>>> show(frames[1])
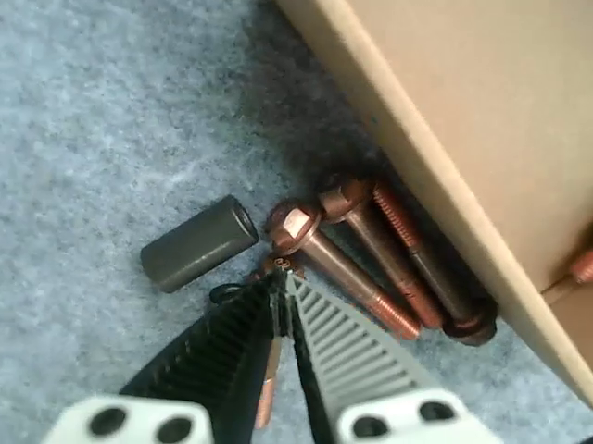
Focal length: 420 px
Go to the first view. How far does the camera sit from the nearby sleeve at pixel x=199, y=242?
0.13 meters.
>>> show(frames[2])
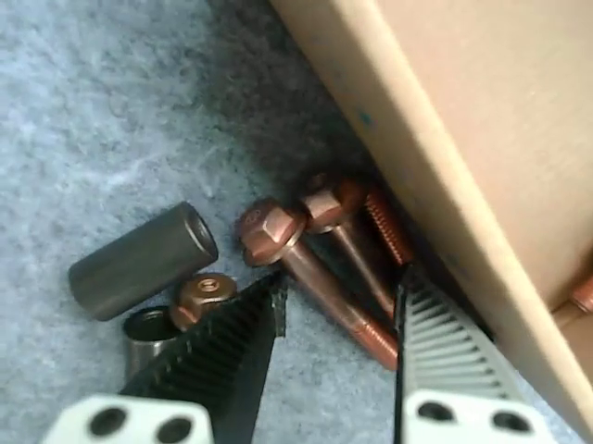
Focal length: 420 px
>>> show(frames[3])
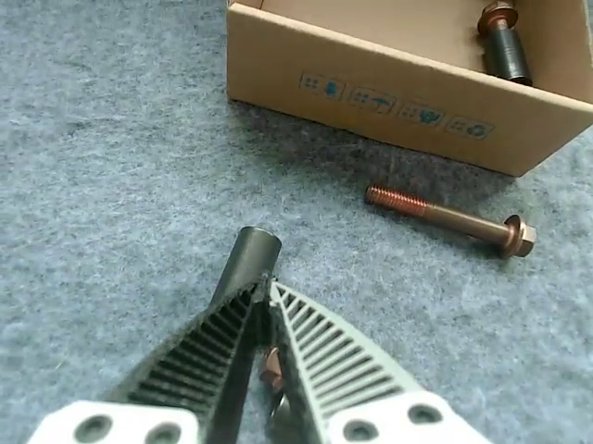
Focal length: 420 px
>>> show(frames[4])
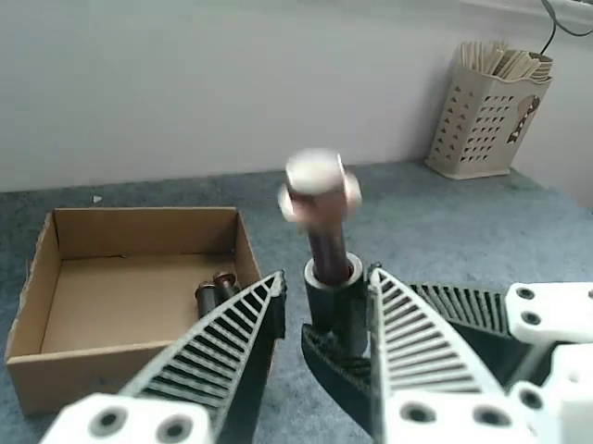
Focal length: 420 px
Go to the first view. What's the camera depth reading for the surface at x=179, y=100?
0.13 meters.
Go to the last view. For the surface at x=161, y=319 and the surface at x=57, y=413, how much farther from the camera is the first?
0.07 meters.
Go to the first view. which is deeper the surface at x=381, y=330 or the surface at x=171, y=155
The surface at x=171, y=155.
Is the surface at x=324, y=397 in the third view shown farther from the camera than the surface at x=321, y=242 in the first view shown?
No.
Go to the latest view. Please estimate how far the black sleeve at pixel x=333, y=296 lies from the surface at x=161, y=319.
0.24 meters.
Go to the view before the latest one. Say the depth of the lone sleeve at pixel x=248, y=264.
0.16 meters.
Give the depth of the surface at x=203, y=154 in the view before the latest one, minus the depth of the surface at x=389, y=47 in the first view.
0.06 meters.
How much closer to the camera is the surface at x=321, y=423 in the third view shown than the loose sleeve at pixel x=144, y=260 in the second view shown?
0.03 meters.
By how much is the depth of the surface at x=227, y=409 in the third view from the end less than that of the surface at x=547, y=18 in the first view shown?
0.05 meters.
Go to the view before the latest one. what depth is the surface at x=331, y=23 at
0.23 meters.
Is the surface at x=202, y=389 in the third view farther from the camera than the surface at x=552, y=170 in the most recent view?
No.
